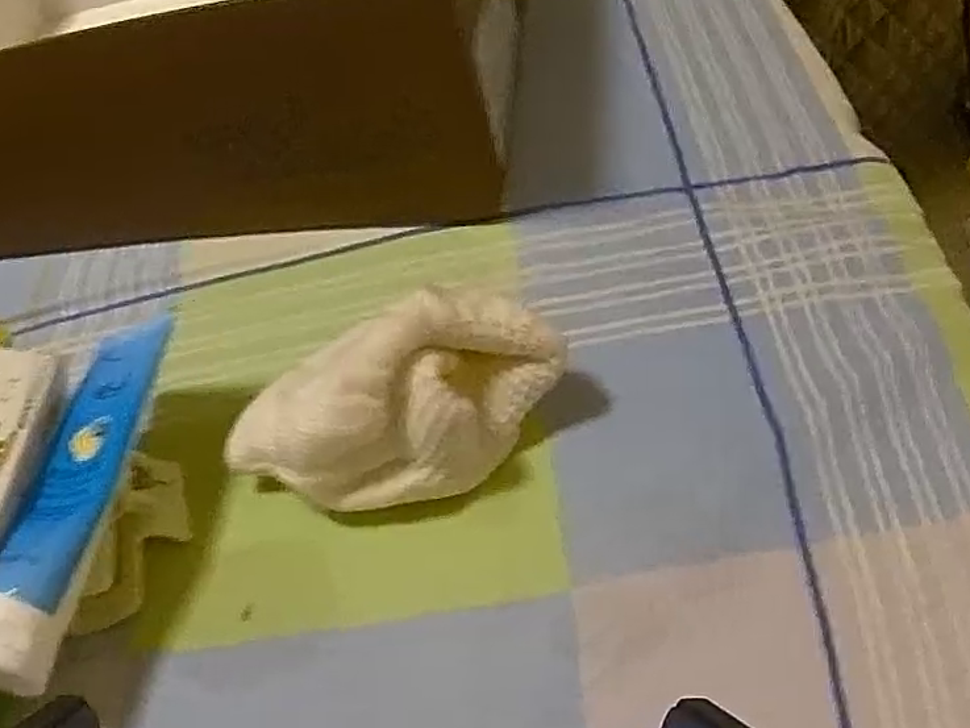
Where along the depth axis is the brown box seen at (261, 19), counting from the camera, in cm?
roughly 32.1 cm

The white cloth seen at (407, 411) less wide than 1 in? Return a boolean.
false

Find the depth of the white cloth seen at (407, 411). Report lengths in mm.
roughly 301 mm

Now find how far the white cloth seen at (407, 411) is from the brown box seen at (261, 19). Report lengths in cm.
roughly 15.2 cm

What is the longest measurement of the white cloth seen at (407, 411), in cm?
roughly 9.7 cm

